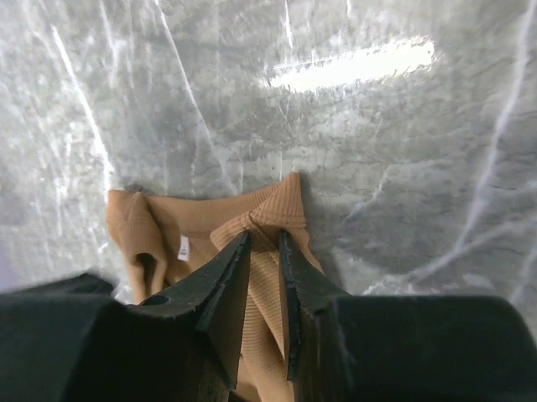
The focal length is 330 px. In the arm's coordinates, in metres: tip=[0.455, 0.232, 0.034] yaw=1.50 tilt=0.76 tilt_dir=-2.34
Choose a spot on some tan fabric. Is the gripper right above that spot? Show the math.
Tan fabric: pixel (146, 225)
Where the gripper would land: (271, 235)
Error right in the picture ≈ -0.099 m
Error up in the picture ≈ -0.024 m (measured in the arm's xy plane; from this camera angle, the point appears above the landing spot)
Picture right, in the arm's axes = (cos(yaw), sin(yaw)) = (cos(1.50), sin(1.50)) = (0.071, 0.997)
Picture up, in the arm's axes = (-sin(yaw), cos(yaw)) = (-0.997, 0.071)
Move = error right × picture right + error up × picture up = -0.099 × (0.071, 0.997) + (-0.024) × (-0.997, 0.071) = (0.017, -0.100) m
Goal = tip + move = (0.455, 0.232) + (0.017, -0.100) = (0.472, 0.132) m
Length of the move = √(0.017² + (-0.100)²) = 0.101 m
Lined up (within 0.02 m)? 0.101 ≥ 0.02, so no
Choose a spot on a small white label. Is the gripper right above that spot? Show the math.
Small white label: pixel (183, 255)
Where the gripper would land: (271, 235)
Error right in the picture ≈ -0.072 m
Error up in the picture ≈ -0.040 m
Picture right, in the arm's axes = (cos(yaw), sin(yaw)) = (cos(1.50), sin(1.50)) = (0.071, 0.997)
Picture up, in the arm's axes = (-sin(yaw), cos(yaw)) = (-0.997, 0.071)
Move = error right × picture right + error up × picture up = -0.072 × (0.071, 0.997) + (-0.040) × (-0.997, 0.071) = (0.035, -0.075) m
Goal = tip + move = (0.455, 0.232) + (0.035, -0.075) = (0.490, 0.157) m
Length of the move = √(0.035² + (-0.075)²) = 0.083 m
Lined up (within 0.02 m)? 0.083 ≥ 0.02, so no
